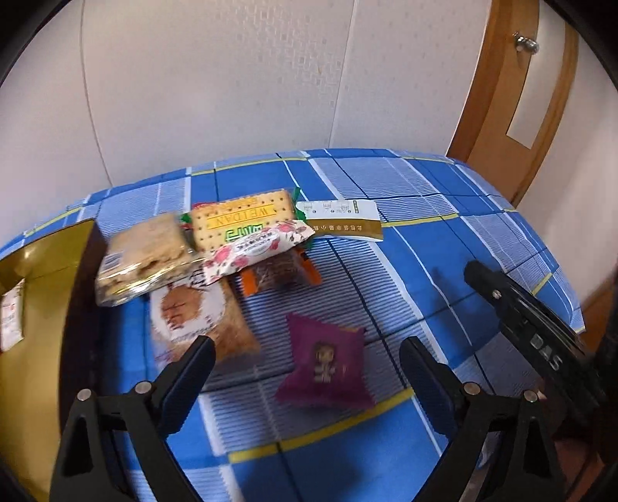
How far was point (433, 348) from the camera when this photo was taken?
16.1 cm

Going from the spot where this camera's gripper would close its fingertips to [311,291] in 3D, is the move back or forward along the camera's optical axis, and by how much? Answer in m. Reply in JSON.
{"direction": "forward", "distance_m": 0.054}

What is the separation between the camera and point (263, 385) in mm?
137

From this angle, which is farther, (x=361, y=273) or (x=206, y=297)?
(x=361, y=273)

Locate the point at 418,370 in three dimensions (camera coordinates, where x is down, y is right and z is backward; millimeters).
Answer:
(42, 46, -82)

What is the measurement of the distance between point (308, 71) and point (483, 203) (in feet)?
1.218

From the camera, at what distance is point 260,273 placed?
167mm

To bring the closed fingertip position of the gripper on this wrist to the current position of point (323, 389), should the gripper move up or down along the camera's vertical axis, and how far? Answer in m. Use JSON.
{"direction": "down", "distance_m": 0.030}

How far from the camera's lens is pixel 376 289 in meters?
0.191

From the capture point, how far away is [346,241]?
22.6cm

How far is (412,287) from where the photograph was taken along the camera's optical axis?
7.73 inches

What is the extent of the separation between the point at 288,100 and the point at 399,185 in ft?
0.705

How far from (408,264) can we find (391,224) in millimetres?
56

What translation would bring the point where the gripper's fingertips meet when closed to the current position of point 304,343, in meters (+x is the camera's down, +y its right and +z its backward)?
(0.010, -0.001, -0.006)

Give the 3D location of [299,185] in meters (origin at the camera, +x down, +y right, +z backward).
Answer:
(-0.100, -0.009, -0.274)

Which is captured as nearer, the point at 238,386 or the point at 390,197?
the point at 238,386

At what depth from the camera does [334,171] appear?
305 mm

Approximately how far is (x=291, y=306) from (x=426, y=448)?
0.148 metres

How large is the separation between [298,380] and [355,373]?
1.27 inches

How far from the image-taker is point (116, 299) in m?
0.126

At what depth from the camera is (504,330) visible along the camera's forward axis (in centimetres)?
8.4

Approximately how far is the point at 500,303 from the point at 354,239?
14.7cm

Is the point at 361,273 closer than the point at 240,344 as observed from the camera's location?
No

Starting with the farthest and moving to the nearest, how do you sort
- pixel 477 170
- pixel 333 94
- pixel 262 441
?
pixel 477 170 > pixel 333 94 > pixel 262 441

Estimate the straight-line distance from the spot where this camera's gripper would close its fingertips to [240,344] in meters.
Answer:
0.044

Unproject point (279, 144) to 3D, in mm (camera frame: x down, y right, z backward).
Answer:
(-210, -47, -358)

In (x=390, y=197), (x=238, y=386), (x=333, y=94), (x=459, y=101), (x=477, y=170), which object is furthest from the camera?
(x=477, y=170)
